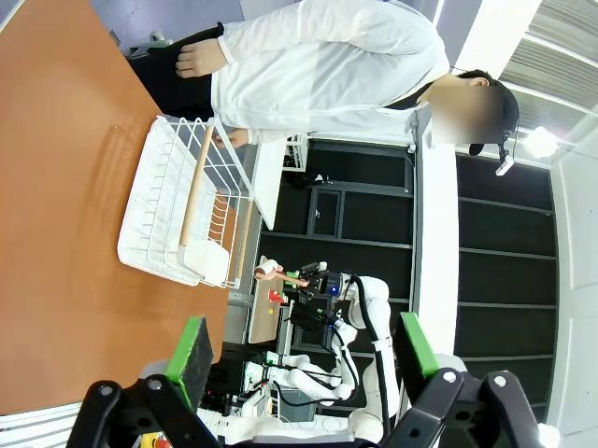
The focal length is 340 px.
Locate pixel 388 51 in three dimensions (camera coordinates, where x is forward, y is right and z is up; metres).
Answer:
(0.772, 0.231, 0.458)

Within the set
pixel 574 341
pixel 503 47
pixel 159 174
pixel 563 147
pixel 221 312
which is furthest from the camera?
pixel 563 147

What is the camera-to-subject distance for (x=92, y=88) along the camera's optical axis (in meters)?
0.43

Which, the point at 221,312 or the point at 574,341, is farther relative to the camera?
the point at 574,341

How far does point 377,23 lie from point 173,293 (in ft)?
2.79

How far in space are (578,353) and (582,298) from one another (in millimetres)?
551

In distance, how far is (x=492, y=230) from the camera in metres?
3.22

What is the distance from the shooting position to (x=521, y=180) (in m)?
3.36

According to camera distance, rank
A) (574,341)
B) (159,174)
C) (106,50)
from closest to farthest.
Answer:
(106,50), (159,174), (574,341)

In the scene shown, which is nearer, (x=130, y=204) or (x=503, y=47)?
(x=130, y=204)

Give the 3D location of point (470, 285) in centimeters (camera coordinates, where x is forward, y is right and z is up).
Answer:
(307.9, 172.5, -56.4)

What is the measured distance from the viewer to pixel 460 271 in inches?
123.53

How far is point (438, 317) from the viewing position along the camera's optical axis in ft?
9.53

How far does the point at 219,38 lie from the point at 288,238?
2.77m

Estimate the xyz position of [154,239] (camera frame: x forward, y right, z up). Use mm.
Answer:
(701, -317, -23)

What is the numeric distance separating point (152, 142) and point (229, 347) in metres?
1.50

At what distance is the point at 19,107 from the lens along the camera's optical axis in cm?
29.4

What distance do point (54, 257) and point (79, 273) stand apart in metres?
0.07

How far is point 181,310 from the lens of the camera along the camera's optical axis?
866mm

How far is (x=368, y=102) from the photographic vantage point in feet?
2.89

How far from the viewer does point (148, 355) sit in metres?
0.68

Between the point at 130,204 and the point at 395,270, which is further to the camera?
the point at 395,270

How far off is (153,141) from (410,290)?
3016 millimetres
